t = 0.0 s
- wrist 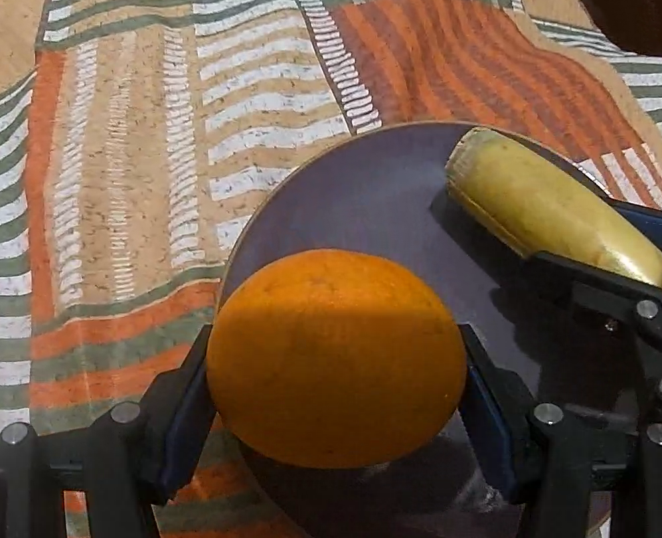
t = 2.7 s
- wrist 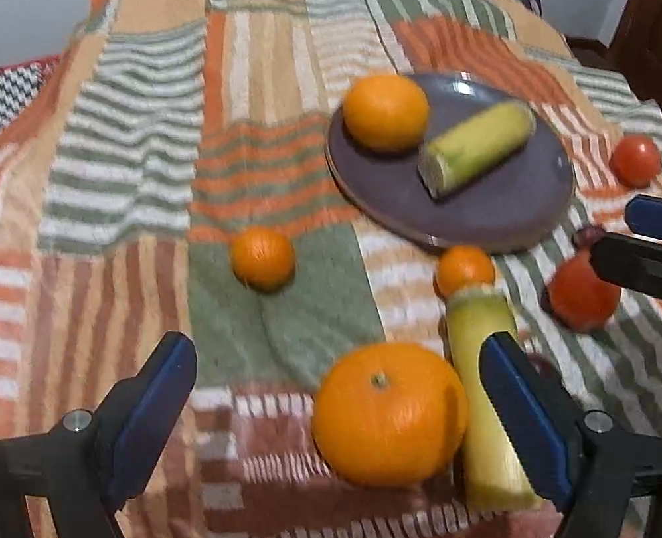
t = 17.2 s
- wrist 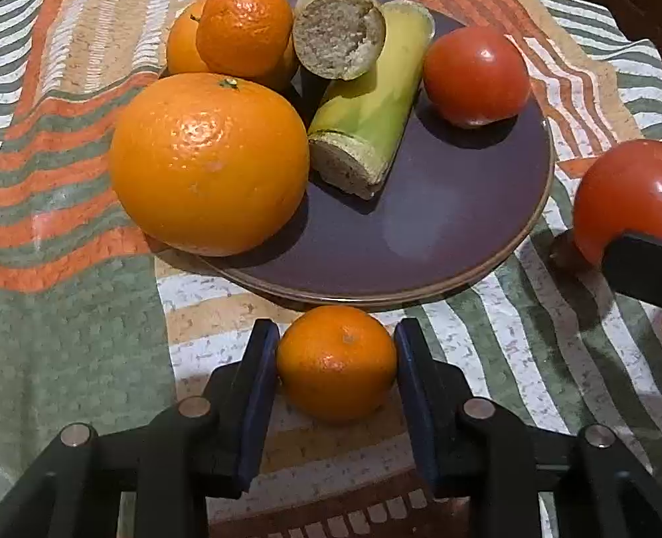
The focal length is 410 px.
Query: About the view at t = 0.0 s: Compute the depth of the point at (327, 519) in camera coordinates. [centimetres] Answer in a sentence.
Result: Measured from the camera, the point at (327, 519) is 12.1 centimeters away.
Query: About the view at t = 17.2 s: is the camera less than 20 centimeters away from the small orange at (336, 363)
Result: Yep.
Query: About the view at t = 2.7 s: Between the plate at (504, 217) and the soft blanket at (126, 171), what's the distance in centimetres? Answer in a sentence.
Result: distance from the plate at (504, 217) to the soft blanket at (126, 171) is roughly 27.8 centimeters
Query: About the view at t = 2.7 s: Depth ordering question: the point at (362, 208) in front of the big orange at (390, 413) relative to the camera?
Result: Nope.
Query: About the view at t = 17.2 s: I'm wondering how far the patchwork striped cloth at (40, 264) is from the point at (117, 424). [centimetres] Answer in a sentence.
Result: Measured in 3D, the distance from the point at (117, 424) to the patchwork striped cloth at (40, 264) is 8.1 centimeters.
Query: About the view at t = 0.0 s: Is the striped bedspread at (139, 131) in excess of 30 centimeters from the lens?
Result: Nope.
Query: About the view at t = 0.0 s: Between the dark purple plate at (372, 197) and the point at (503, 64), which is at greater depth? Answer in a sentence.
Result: Of the dark purple plate at (372, 197) and the point at (503, 64), the one sitting further away is the point at (503, 64).
